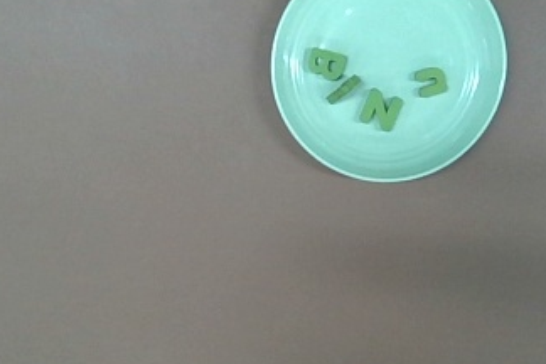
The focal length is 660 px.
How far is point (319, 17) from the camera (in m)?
0.568
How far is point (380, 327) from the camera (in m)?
0.620
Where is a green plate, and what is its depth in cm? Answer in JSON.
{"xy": [390, 16], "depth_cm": 56.8}
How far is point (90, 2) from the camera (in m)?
0.587
